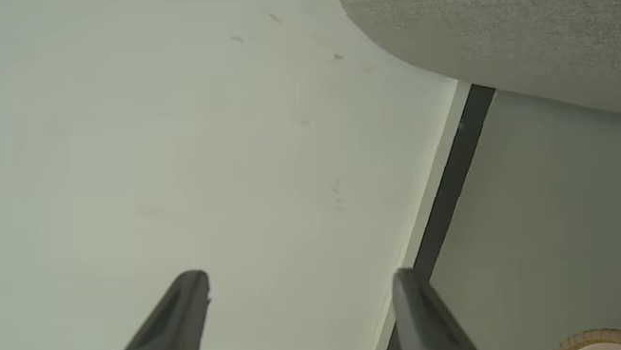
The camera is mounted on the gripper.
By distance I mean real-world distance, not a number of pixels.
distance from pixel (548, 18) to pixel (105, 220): 57.2 cm.
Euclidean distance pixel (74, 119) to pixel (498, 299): 59.8 cm.
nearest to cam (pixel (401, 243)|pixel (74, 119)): Pixel (74, 119).
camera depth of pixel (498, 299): 61.9 cm.
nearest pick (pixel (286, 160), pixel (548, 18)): Pixel (548, 18).
